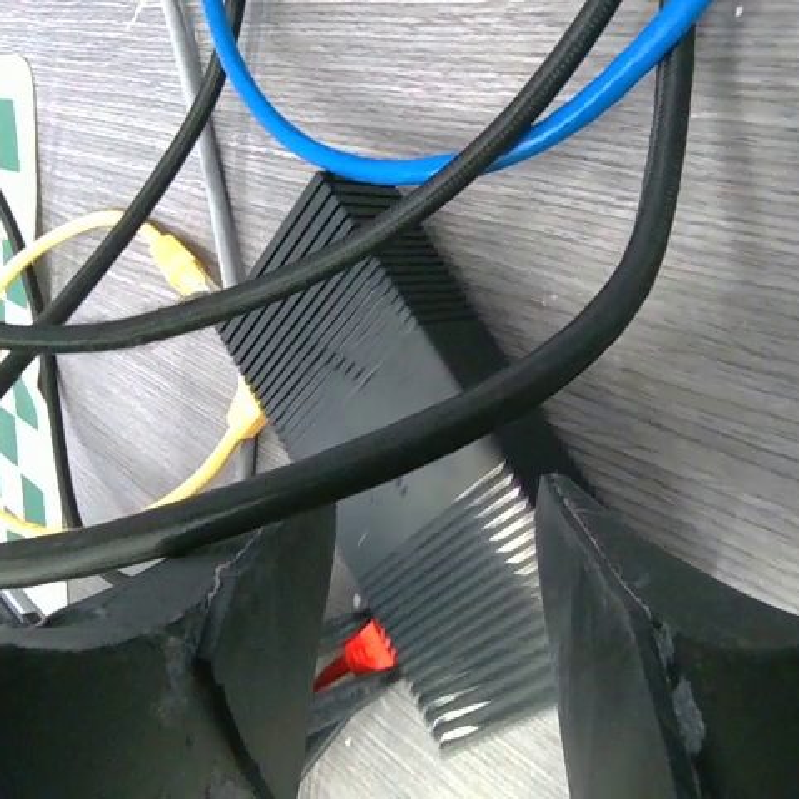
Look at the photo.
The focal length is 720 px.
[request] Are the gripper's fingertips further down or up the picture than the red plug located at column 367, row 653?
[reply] In the picture, the gripper's fingertips appear further up.
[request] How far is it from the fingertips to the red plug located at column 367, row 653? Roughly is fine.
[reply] It's 8 cm.
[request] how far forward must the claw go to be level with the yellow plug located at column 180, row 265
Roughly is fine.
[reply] Something like 13 cm.
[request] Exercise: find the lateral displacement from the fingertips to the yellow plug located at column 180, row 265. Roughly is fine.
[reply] Close to 10 cm left.
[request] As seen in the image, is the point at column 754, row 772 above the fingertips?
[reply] No.
